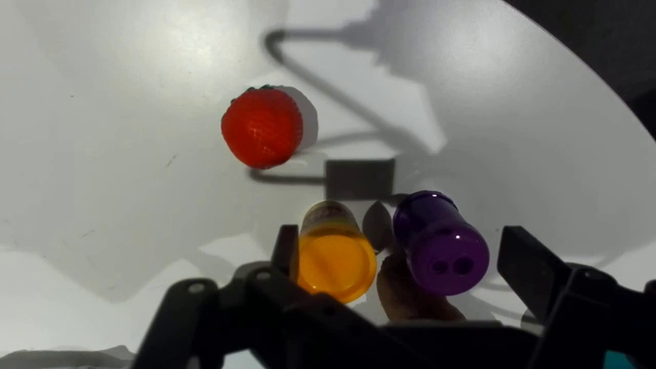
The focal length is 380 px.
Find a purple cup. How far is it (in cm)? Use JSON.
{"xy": [445, 251], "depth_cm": 21.1}
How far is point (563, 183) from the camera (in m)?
0.259
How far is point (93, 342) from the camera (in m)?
0.296
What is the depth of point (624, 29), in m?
0.924
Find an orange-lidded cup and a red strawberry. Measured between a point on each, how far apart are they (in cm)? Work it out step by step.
Orange-lidded cup: pixel (335, 264), depth ≈ 21.1 cm
Red strawberry: pixel (263, 128), depth ≈ 19.7 cm
Gap in the image plane ≈ 8.3 cm
Depth gap = 21.1 − 19.7 = 1.4 cm
Total distance = √(gap in the image plane² + depth gap²) = √(8.3² + 1.4²) = 8.4 cm
